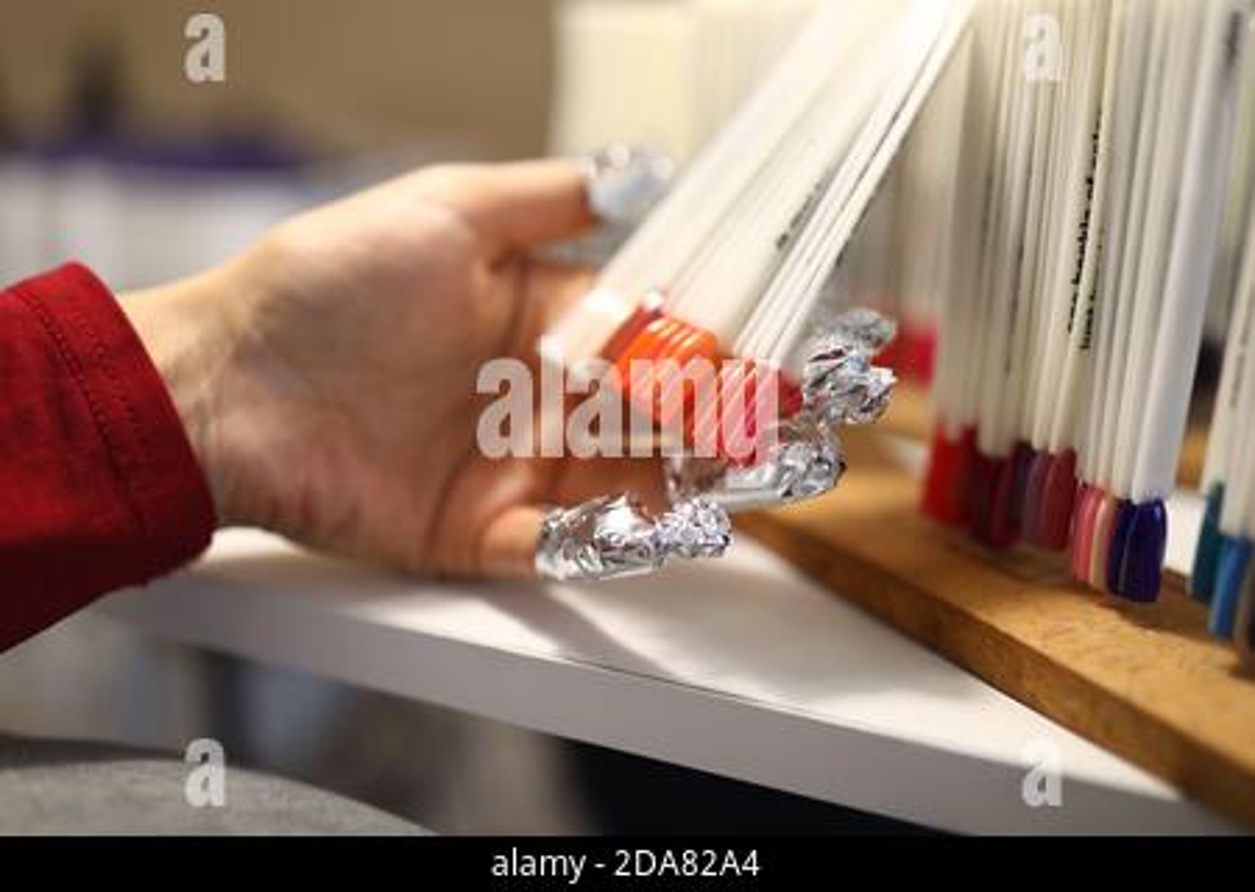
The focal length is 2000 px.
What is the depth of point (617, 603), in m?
0.54
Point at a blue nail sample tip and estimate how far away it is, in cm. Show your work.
Position in the image: (1208, 547)
Edges: (1200, 600), (1217, 483)
Span in pixels = √((1217 - 1200)² + (600 - 483)²) = 118 px
Physical span ≈ 2.8 cm
Distance from the camera = focal length · physical span / span in pixels = 2000 · 2.8 / 118 = 47.5 cm
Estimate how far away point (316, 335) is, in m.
0.55
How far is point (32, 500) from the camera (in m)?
0.50
